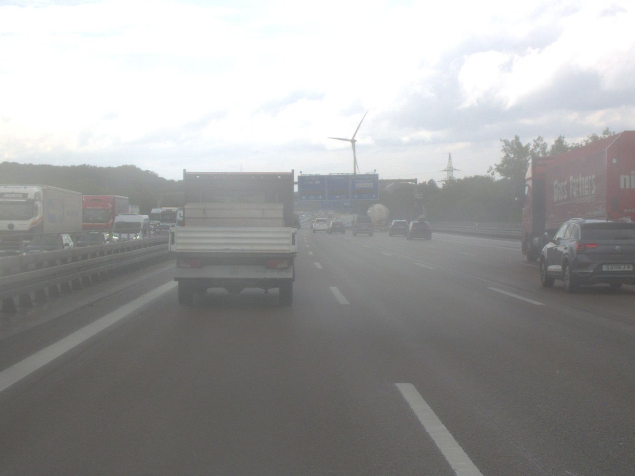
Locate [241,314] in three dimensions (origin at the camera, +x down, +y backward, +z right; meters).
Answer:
(1.16, -20.86, -1.16)

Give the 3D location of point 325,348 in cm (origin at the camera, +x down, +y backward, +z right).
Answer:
(124, -1541, 9)

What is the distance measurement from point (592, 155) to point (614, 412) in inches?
1273

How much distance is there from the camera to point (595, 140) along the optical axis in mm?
37733

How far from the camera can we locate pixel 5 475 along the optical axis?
304 inches

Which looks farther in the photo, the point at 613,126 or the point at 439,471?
the point at 613,126

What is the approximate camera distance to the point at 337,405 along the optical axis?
1078 cm

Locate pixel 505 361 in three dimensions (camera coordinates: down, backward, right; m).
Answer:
(1.30, -14.45, 1.98)

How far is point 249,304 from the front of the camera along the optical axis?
20.9 m

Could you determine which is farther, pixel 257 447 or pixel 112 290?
pixel 112 290

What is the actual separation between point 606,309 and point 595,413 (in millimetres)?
11886

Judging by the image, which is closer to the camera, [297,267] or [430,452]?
[430,452]

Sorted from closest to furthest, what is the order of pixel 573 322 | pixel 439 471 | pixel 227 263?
pixel 439 471, pixel 573 322, pixel 227 263

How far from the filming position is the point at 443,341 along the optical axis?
16.4 m

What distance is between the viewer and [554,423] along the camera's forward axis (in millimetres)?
9862

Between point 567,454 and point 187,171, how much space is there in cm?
1520

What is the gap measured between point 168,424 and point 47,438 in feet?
3.46

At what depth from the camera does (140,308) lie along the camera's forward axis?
21637 millimetres

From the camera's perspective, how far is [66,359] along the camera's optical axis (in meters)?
14.0

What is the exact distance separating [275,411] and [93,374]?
2.80 m

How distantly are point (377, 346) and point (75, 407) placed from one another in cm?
574

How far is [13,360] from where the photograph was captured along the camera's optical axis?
13.8 meters

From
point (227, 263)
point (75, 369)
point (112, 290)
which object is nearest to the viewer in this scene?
point (75, 369)
